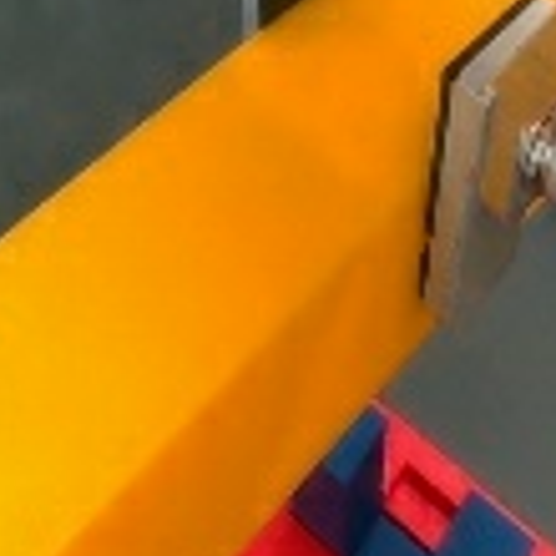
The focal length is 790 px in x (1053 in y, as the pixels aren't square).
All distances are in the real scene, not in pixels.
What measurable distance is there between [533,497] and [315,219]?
1.094 ft

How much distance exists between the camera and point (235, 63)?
150mm

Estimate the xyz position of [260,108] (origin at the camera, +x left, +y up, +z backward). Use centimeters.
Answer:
(0.3, 2.2, -14.4)

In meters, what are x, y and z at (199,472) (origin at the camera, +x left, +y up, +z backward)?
(0.012, -0.022, -0.118)

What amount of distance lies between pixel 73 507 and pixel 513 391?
38.8 centimetres

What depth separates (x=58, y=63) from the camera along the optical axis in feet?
1.542

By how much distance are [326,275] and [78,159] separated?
0.371m

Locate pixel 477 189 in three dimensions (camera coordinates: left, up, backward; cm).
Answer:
(-3.2, 1.1, -12.7)

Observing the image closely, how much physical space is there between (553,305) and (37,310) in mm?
418

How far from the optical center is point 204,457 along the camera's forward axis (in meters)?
0.117

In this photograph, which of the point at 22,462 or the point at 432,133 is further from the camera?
the point at 432,133

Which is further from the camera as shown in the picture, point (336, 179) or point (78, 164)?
point (78, 164)

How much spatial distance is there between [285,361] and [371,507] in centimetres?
24.1

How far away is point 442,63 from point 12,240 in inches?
3.20

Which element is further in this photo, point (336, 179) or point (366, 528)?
point (366, 528)

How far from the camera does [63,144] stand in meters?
0.468

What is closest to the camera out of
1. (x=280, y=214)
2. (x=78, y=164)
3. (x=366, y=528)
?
(x=280, y=214)

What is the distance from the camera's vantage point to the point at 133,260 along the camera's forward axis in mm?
126

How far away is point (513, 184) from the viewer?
12.2cm

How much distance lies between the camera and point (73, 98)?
47.3 cm

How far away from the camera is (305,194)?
13.4 cm

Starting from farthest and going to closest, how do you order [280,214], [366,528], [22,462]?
[366,528] → [280,214] → [22,462]

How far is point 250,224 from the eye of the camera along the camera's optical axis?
13.0 cm
